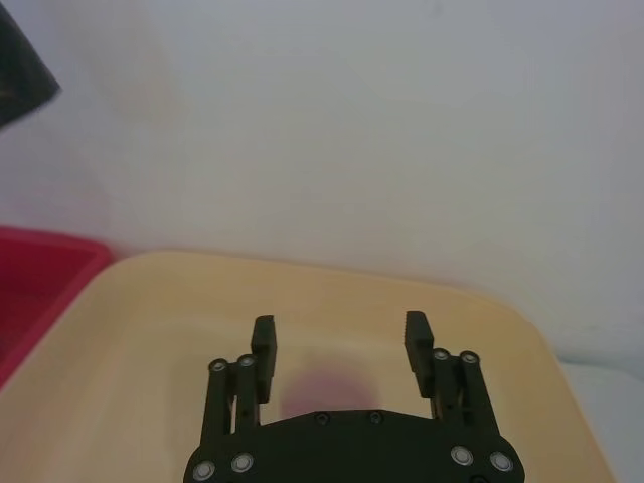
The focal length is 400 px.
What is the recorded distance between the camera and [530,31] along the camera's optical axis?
233mm

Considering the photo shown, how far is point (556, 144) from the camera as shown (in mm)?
272

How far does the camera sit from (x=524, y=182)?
0.292 metres

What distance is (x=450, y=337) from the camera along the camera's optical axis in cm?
35.9

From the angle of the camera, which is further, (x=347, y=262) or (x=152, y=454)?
(x=347, y=262)

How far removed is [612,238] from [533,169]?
10.1 cm

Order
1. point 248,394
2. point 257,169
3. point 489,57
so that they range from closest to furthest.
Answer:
point 248,394 < point 489,57 < point 257,169

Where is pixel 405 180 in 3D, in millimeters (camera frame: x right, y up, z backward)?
(64, 46, -298)

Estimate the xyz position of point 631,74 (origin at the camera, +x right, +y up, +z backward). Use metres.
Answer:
(0.192, 0.103, -0.242)

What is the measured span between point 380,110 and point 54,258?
297 millimetres

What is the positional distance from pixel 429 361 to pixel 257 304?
0.750 feet

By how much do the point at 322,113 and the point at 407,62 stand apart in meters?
0.063

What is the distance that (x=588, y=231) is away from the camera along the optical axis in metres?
0.314

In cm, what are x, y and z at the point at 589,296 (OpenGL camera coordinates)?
(24.3, -4.9, -35.4)

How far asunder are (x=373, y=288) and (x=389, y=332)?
0.052 metres

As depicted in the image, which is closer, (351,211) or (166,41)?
(166,41)

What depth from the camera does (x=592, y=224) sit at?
310mm

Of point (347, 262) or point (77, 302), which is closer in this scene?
point (77, 302)

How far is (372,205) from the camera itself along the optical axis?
1.030ft

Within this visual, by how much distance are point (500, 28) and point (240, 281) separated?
0.863 feet

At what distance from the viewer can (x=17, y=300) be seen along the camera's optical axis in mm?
354

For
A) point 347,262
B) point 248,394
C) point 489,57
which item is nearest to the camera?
point 248,394

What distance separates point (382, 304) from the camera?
34.8 centimetres
